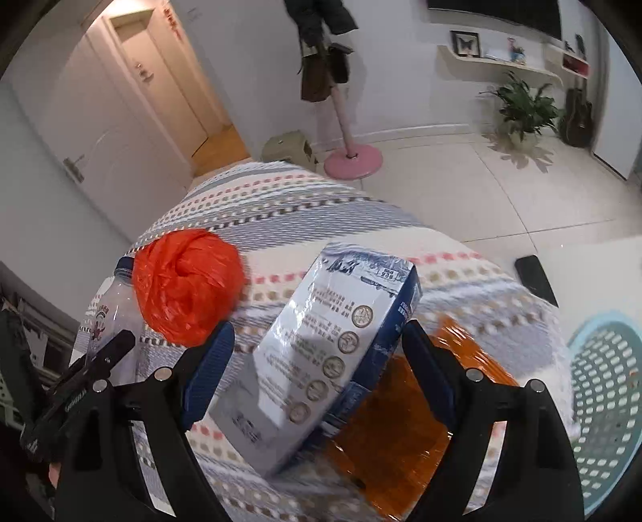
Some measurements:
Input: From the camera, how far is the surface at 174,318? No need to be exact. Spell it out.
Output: fourteen centimetres
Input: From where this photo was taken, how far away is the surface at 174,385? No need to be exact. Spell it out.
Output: seven centimetres
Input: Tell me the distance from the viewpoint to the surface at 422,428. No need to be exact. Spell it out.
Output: ten centimetres
